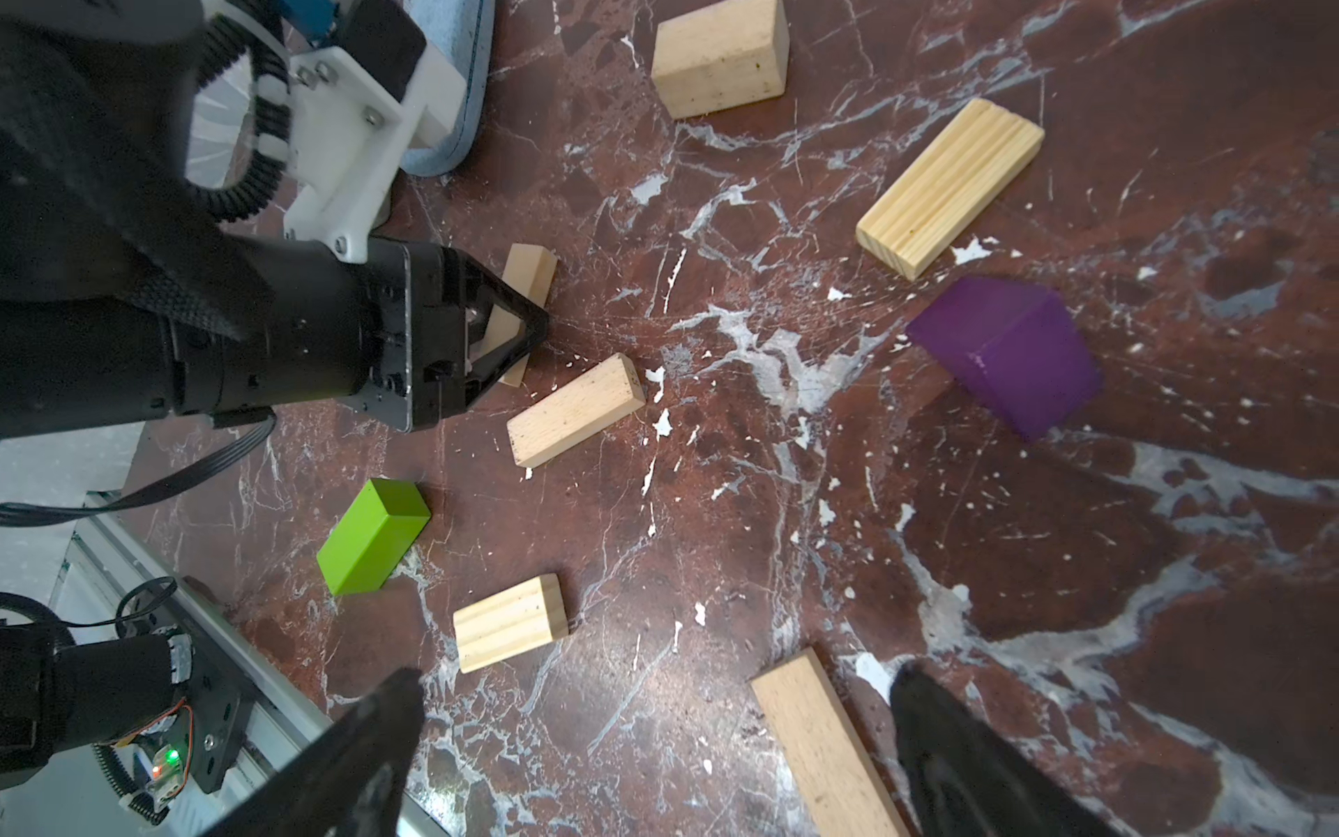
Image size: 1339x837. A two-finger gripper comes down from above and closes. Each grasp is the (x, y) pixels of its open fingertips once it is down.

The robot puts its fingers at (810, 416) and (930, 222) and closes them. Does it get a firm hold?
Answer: No

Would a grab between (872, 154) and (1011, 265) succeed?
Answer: Yes

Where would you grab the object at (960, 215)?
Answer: [[890, 166], [1000, 237]]

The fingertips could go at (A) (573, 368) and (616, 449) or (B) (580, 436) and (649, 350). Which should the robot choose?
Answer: A

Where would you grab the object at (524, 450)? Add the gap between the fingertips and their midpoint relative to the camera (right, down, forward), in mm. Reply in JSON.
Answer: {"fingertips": [[568, 375], [592, 458]], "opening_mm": 47, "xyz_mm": [-38, -3, 249]}

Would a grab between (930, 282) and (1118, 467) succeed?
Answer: No

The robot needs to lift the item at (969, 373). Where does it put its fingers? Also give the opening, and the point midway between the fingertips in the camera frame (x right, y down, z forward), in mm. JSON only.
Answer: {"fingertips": [[936, 402], [1063, 292]], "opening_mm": 53, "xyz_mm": [124, -24, 169]}

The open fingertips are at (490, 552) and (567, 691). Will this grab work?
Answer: Yes

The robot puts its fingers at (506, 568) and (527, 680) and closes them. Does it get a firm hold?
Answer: Yes

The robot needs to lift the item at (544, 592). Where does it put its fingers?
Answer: [[506, 571], [527, 677]]

